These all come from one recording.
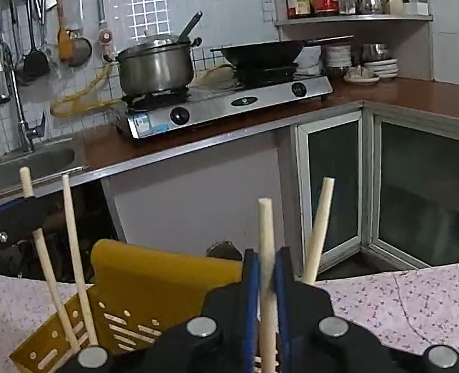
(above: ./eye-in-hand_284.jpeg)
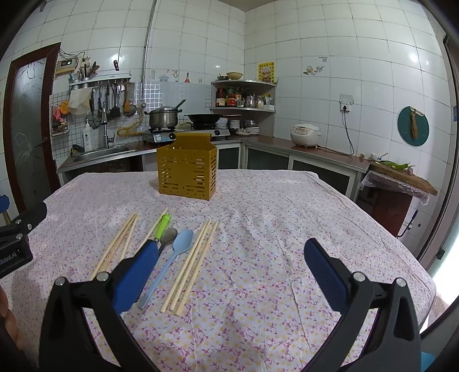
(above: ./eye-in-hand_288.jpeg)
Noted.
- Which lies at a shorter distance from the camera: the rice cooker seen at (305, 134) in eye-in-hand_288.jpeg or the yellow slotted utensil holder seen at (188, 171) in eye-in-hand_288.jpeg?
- the yellow slotted utensil holder
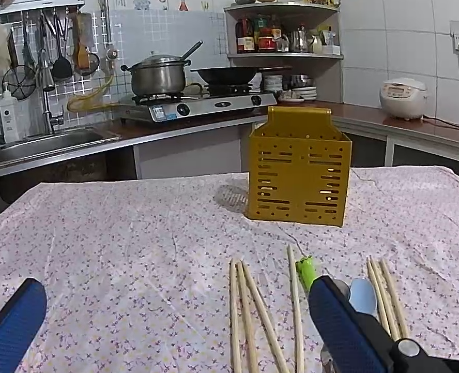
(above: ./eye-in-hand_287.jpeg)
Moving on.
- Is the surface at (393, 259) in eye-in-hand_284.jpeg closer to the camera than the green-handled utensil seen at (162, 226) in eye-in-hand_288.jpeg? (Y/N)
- N
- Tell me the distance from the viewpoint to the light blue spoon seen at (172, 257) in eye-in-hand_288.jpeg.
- 26.2 centimetres
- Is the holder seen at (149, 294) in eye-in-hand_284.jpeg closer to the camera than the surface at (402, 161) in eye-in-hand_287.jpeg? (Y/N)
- Y
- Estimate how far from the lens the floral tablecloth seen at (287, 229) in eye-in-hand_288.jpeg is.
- 34.7 centimetres
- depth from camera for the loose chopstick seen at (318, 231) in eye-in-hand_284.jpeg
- 15.1 centimetres
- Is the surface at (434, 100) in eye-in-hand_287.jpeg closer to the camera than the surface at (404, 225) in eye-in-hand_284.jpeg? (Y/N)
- N
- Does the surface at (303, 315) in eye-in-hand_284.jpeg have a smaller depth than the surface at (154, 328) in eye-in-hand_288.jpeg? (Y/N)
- Y
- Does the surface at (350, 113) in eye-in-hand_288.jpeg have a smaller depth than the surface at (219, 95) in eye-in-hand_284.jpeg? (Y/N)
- N
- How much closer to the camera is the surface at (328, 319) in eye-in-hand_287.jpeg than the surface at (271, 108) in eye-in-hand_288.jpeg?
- 174.3 centimetres
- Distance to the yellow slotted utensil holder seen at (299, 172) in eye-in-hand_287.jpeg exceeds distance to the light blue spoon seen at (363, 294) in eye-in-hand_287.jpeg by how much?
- 15.2 centimetres
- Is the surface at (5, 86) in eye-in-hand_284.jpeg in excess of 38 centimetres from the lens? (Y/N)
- Y
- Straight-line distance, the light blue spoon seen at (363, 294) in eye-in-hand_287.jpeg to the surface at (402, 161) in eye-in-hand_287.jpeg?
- 114.3 centimetres
